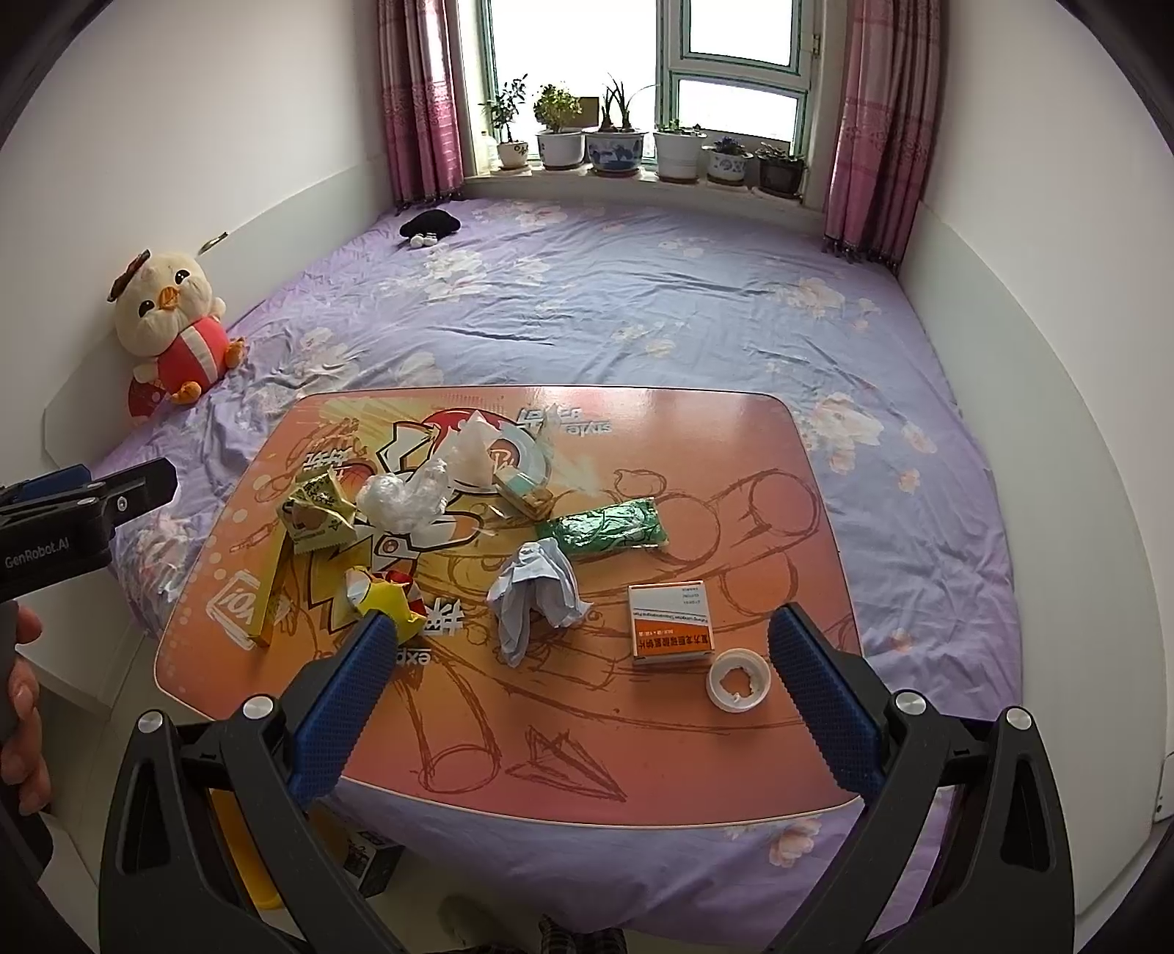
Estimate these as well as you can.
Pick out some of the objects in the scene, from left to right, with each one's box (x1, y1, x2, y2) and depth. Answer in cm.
- small cardboard box: [246, 521, 292, 647]; 30.1 cm
- yellow crumpled wrapper: [278, 468, 357, 554]; 30.2 cm
- yellow crumpled wrapper: [343, 567, 427, 645]; 26.3 cm
- clear crumpled plastic bag: [355, 456, 452, 535]; 31.2 cm
- black plush toy: [400, 208, 461, 248]; 139.2 cm
- potted plant: [481, 74, 529, 170]; 135.9 cm
- crumpled gray paper: [487, 539, 591, 668]; 24.3 cm
- potted plant: [533, 84, 584, 170]; 142.4 cm
- green plastic packet: [536, 498, 668, 558]; 32.1 cm
- potted plant: [586, 78, 645, 176]; 134.1 cm
- orange and white box: [629, 581, 713, 663]; 26.2 cm
- potted plant: [655, 122, 705, 183]; 129.4 cm
- potted plant: [704, 136, 750, 186]; 127.5 cm
- white tape roll: [707, 648, 771, 713]; 25.0 cm
- potted plant: [755, 145, 806, 198]; 123.7 cm

